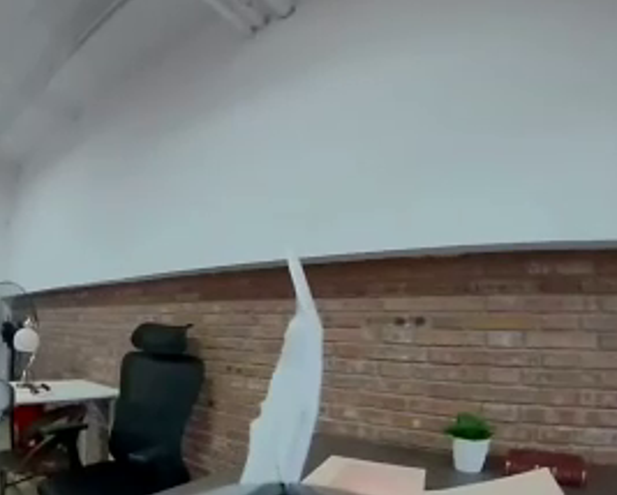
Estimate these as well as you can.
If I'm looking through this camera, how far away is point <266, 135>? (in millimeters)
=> about 1593mm
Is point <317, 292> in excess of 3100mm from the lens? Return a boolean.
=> false
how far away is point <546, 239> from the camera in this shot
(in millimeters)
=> about 946mm
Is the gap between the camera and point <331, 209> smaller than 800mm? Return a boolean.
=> false
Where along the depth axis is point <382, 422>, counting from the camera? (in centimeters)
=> about 114.3cm
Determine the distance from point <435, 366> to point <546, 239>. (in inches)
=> about 21.5in
